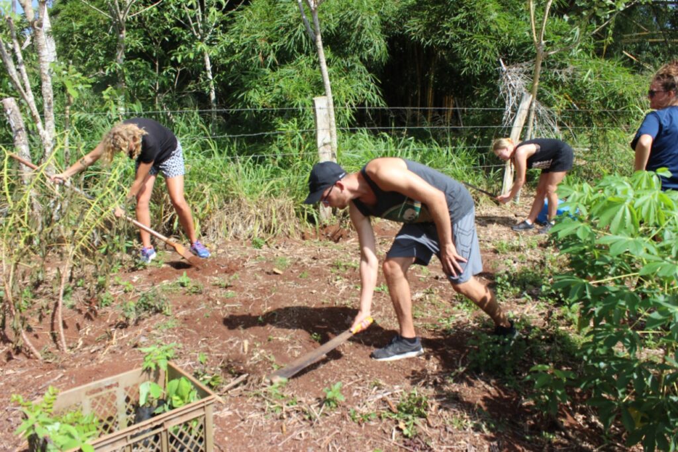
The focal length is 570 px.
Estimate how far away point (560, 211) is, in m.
6.328
